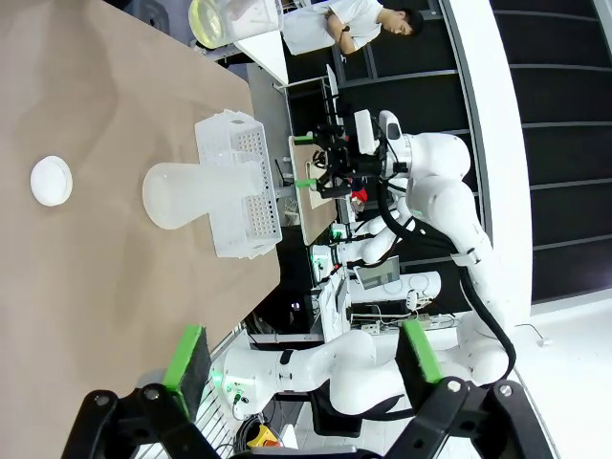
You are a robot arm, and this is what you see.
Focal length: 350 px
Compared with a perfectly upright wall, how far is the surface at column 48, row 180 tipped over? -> 87 degrees
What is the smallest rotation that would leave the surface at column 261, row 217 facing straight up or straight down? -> 89 degrees
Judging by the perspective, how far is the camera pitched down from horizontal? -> 13 degrees
